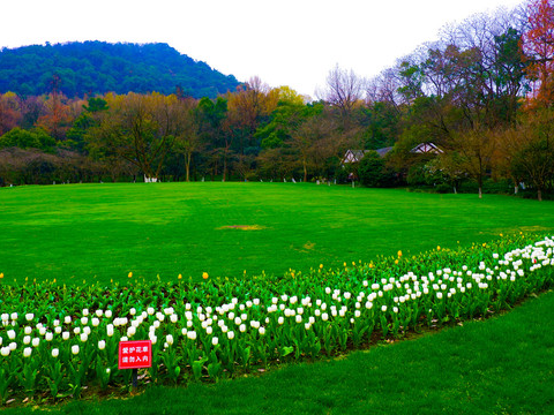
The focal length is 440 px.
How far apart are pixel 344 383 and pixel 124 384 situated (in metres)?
2.30

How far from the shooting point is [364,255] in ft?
37.6

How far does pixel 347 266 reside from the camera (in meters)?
10.1

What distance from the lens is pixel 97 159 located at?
64339 millimetres

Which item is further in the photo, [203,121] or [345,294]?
[203,121]

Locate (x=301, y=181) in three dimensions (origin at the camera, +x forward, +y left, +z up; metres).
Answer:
(66.43, -3.70, 3.93)

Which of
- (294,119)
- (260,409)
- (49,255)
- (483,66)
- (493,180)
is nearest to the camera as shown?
(260,409)

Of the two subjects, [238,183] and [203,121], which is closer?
[238,183]

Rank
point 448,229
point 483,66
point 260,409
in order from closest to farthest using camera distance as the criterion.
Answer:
point 260,409 → point 448,229 → point 483,66

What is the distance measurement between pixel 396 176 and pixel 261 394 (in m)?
49.1

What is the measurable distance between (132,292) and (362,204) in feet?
67.0

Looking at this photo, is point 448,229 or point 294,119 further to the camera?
point 294,119

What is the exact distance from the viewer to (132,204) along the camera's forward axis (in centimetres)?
2759

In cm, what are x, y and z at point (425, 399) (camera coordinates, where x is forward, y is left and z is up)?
(420, -140, -181)

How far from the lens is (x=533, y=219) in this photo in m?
18.2

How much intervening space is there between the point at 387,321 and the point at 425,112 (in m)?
52.6

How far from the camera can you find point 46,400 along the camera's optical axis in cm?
418

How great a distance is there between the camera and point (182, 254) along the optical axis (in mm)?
12003

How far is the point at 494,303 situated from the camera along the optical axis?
22.6 ft

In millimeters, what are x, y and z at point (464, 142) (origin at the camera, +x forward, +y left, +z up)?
(37028, -15516, 5412)

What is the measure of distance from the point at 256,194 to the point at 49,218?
58.3ft

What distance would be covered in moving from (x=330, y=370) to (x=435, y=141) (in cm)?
5324

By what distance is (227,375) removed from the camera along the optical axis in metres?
4.77
